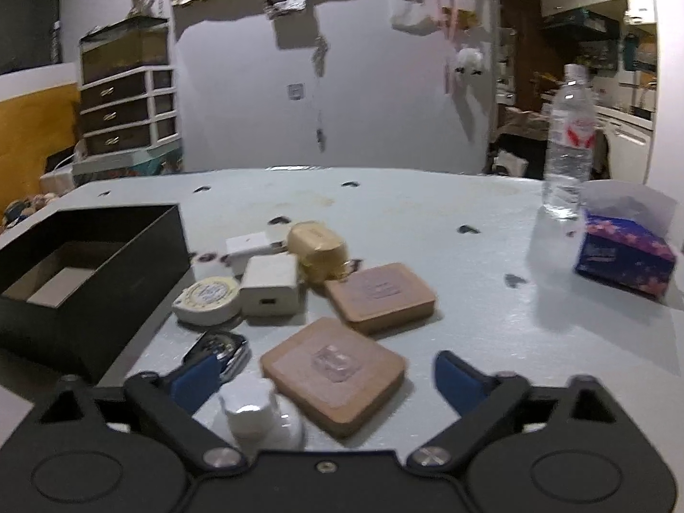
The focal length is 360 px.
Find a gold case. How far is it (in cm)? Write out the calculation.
Pixel: (318, 249)
Edges: (298, 263), (340, 237)
Span in pixels = sqrt((340 - 298)^2 + (263 - 237)^2) = 49 px
Real span ≈ 4.3 cm
Distance from the camera = focal length * real span / span in pixels = 360 * 4.3 / 49 = 31.6 cm
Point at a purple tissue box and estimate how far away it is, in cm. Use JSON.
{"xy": [625, 255], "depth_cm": 26.7}
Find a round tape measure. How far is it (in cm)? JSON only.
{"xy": [206, 300], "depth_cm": 27.2}
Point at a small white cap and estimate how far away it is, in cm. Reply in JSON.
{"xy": [255, 417], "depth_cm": 15.9}
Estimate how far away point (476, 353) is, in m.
0.232
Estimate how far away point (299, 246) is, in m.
0.312
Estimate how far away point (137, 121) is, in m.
1.011
